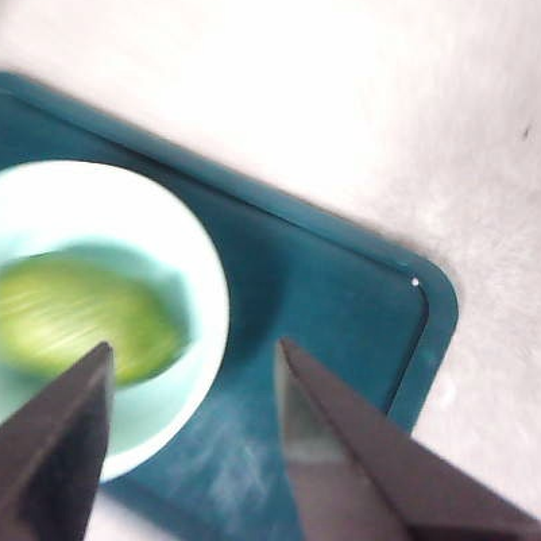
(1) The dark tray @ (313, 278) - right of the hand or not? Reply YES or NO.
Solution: YES
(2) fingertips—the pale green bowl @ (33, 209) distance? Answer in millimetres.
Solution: From the end effector fingertips to the pale green bowl it is 154 mm.
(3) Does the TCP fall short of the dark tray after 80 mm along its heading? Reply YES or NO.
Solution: YES
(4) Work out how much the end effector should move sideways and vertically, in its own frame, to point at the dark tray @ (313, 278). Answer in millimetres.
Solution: The alignment correction needed for the dark tray @ (313, 278) in the gripper frame is 56 mm right and 56 mm down.
